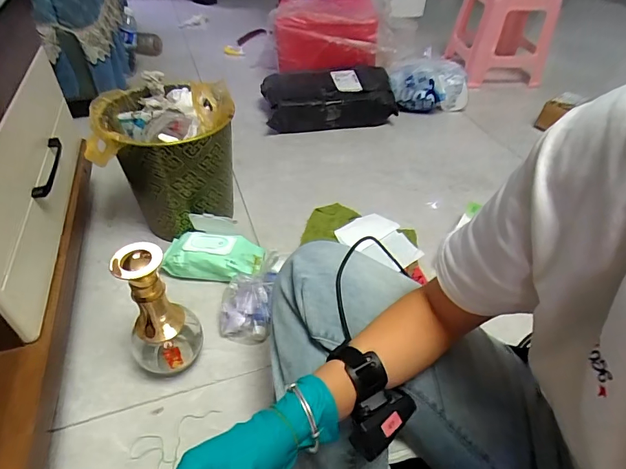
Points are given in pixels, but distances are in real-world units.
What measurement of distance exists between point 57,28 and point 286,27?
0.660m

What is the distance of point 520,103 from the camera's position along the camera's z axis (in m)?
1.388

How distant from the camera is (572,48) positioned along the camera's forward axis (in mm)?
1398

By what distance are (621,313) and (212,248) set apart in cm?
63.6

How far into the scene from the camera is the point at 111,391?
614mm

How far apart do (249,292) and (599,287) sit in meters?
0.520

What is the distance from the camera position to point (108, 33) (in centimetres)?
120.8

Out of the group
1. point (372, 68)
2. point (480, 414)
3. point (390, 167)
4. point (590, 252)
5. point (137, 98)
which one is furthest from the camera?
point (372, 68)

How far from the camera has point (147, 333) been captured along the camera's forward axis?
0.562 meters

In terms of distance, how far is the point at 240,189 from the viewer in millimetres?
977

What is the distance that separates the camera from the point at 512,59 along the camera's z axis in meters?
1.468

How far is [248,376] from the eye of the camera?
64.1 cm

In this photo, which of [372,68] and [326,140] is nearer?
[326,140]

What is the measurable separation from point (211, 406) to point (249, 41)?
1.497 m

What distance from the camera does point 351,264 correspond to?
1.634 ft

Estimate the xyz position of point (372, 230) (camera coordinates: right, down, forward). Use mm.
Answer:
(131, -9, 880)

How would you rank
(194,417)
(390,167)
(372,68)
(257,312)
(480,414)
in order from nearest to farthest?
(480,414), (194,417), (257,312), (390,167), (372,68)

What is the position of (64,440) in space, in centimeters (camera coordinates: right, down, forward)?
(-34.8, 28.9, 56.0)

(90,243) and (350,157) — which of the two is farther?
(350,157)

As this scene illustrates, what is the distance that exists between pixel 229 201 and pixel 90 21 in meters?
0.743

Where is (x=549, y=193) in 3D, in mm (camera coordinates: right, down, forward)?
(160, -28, 270)

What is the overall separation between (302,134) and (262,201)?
331 millimetres

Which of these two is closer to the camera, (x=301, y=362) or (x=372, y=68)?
(x=301, y=362)
